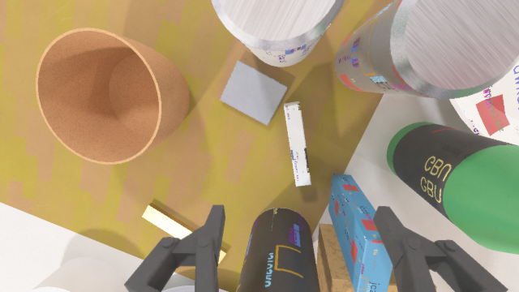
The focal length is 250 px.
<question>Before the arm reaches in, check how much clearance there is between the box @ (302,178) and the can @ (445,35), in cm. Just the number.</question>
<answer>4.1</answer>
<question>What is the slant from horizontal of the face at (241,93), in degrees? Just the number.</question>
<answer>0</answer>
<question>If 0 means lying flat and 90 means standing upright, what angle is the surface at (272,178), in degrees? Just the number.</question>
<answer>0</answer>
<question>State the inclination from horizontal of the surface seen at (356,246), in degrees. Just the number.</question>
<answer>90</answer>
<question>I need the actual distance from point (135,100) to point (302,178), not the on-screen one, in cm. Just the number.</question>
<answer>18.4</answer>
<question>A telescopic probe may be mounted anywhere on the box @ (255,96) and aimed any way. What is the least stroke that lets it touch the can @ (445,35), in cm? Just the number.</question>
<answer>4.5</answer>
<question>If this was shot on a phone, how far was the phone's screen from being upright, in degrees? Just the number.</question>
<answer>75</answer>
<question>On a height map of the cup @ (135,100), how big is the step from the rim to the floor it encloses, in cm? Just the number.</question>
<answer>6.7</answer>
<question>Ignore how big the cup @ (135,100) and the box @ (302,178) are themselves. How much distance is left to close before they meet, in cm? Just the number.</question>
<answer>8.9</answer>
